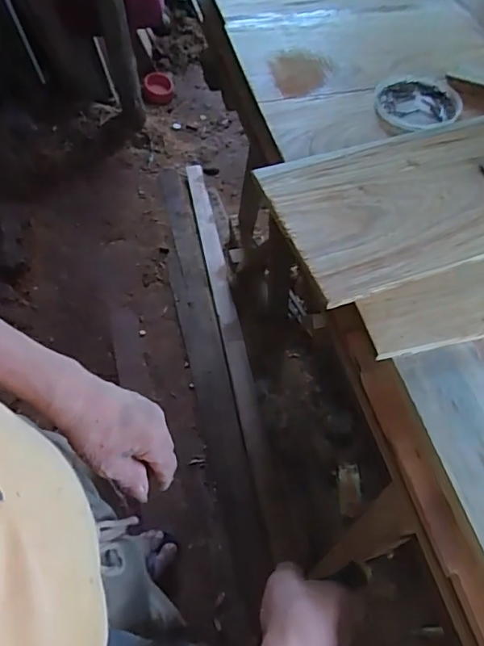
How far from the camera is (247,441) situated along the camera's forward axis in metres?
1.321

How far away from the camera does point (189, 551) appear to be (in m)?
1.181

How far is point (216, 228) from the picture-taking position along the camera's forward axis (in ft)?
5.584

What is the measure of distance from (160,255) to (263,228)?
40.6 cm

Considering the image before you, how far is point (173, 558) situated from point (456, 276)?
0.900 meters

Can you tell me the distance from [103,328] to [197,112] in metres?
1.160

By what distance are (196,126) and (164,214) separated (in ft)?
1.969

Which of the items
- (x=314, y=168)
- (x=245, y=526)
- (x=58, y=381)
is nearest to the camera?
(x=58, y=381)

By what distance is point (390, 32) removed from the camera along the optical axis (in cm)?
84.7

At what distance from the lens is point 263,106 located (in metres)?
0.722

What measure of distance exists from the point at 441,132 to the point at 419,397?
0.396 meters

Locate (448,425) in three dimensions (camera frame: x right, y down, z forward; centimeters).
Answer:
(19.9, 9.9, 48.8)

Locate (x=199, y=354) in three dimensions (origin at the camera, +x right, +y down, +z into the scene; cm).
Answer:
(-12.1, 8.9, 144.6)

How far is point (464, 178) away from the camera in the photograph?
64.1 cm

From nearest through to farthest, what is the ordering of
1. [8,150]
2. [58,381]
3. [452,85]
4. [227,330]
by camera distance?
[58,381] → [452,85] → [227,330] → [8,150]

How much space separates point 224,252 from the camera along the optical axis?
166.5 centimetres

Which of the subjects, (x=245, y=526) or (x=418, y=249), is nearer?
(x=418, y=249)

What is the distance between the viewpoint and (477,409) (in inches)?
19.59

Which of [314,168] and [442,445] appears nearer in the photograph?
[442,445]

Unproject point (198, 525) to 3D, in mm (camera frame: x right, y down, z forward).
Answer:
(-104, 487, 1218)

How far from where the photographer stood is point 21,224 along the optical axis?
144.7 cm

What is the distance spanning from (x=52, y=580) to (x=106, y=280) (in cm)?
136.0

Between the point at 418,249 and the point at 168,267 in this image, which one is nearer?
the point at 418,249
